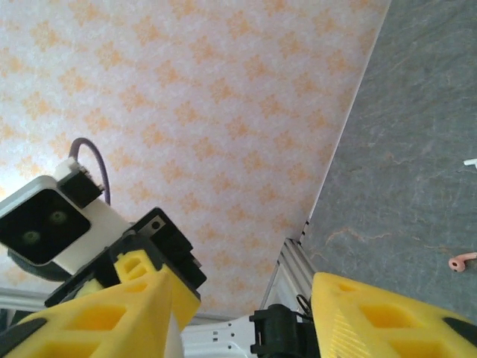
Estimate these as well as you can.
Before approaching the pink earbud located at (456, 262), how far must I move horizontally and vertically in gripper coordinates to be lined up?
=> right 0.244 meters; down 0.159 meters
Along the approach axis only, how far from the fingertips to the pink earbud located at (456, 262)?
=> 0.184 meters
